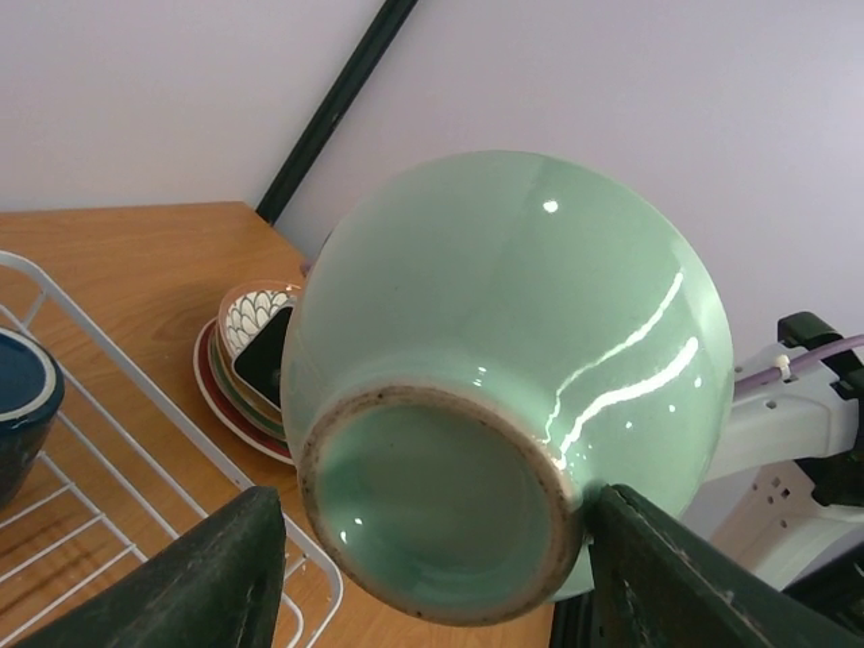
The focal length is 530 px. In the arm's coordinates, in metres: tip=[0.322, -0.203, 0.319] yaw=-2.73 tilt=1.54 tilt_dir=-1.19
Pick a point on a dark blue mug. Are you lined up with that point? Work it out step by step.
Dark blue mug: at (31, 377)
Spot straight below the gripper: (386, 567)
Error right in the picture ≈ -0.133 m
Error up in the picture ≈ 0.177 m
Picture right, in the arm's axes = (cos(yaw), sin(yaw)) = (cos(-2.73), sin(-2.73)) = (-0.916, -0.400)
Picture up, in the arm's axes = (-sin(yaw), cos(yaw)) = (0.400, -0.916)
Move = error right × picture right + error up × picture up = -0.133 × (-0.916, -0.400) + 0.177 × (0.400, -0.916) = (0.193, -0.109) m
Goal = tip + move = (0.322, -0.203) + (0.193, -0.109) = (0.515, -0.312) m
Distance to move = √(0.193² + (-0.109)²) = 0.222 m
Lined up (within 0.02 m)? 0.222 ≥ 0.02, so no
